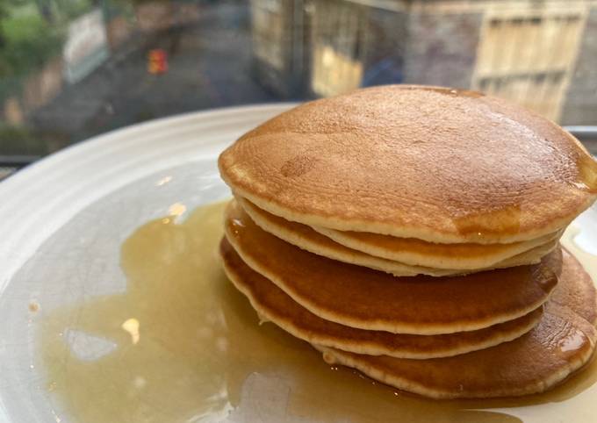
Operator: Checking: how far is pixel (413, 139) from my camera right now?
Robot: I'd estimate 25.4 centimetres.
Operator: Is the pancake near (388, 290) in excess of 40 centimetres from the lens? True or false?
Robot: False.
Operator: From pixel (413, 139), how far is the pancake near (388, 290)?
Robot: Looks like 4.7 centimetres.
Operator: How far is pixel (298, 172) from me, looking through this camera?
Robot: About 24.7 centimetres from the camera.
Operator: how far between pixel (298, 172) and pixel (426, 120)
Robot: Roughly 4.7 centimetres.
